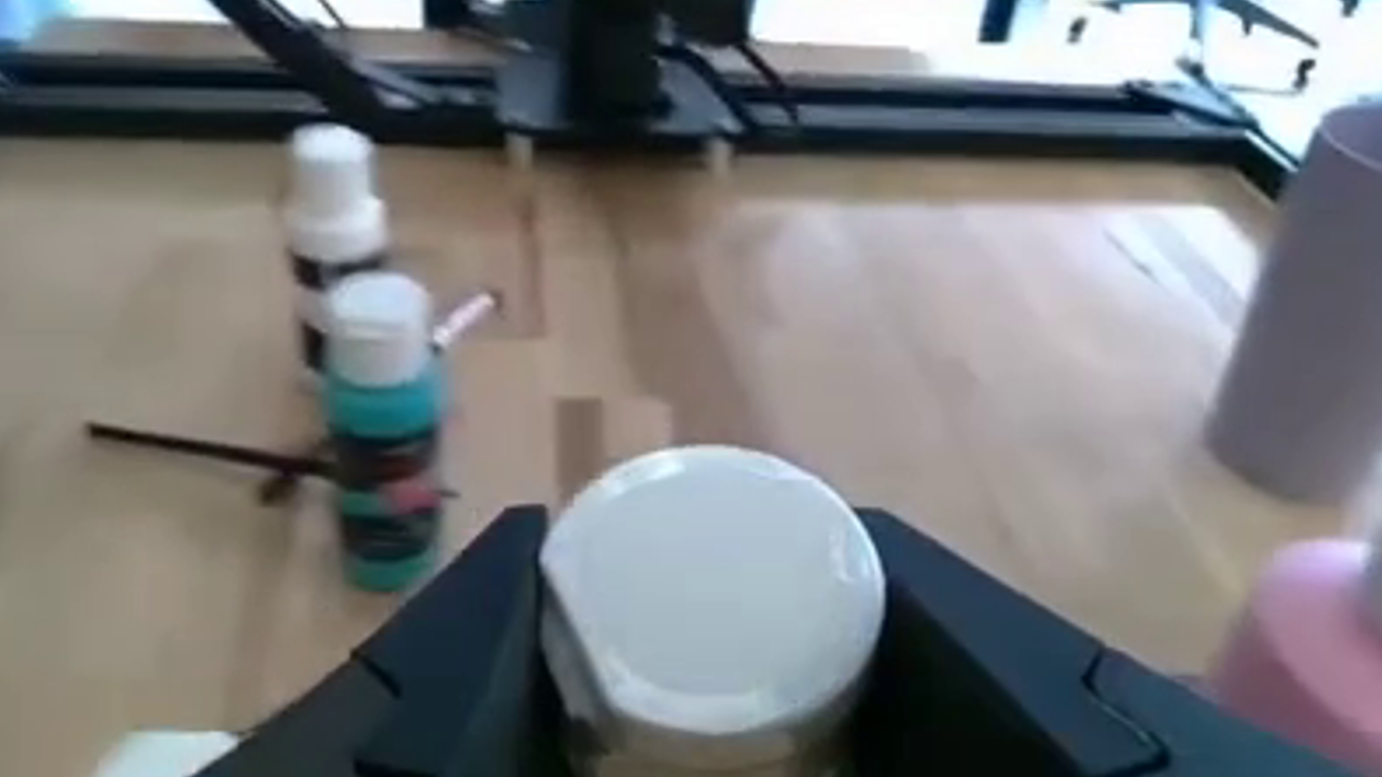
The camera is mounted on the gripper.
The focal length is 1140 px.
(1) From this photo, how wide is the teal bottle located at (383, 365)?
A. 0.3 in
B. 2.3 in
C. 1.2 in
D. 0.6 in
Solution: C
(2) Estimate the distance between the camera and the teal bottle located at (383, 365).
A. 12.3 in
B. 22.4 in
Solution: A
